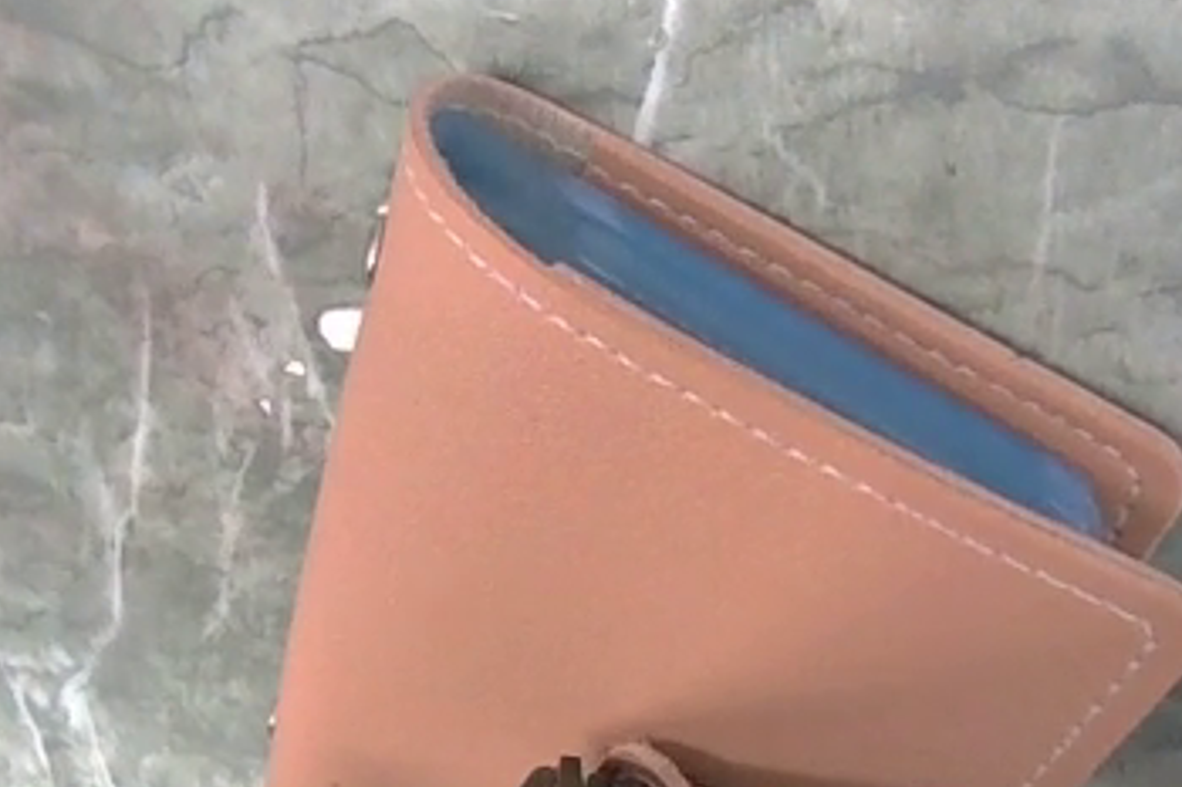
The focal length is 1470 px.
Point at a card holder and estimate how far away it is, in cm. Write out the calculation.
Pixel: (660, 579)
Opposite edges: (328, 458), (1163, 697)
Size in pixels = sqrt((1163 - 328)^2 + (697 - 458)^2) = 869 px
True size: about 8.3 cm
Depth = focal length * true size / size in pixels = 1470 * 8.3 / 869 = 14.0 cm
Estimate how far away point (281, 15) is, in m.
0.14
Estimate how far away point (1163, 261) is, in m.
0.11
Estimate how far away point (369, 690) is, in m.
0.17
